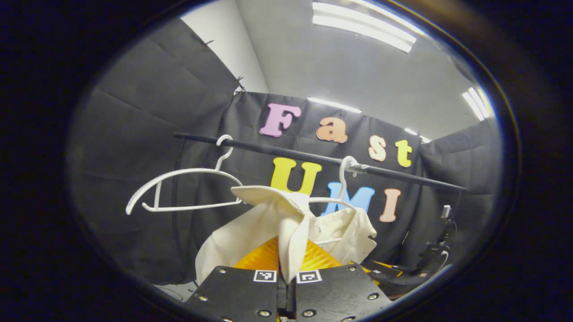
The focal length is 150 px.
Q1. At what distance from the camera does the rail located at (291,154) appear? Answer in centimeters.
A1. 28.8cm

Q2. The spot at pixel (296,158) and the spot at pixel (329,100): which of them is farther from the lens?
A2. the spot at pixel (329,100)

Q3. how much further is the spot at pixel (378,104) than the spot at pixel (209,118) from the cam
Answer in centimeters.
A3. 119.9cm

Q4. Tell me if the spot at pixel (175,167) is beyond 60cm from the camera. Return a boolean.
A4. false

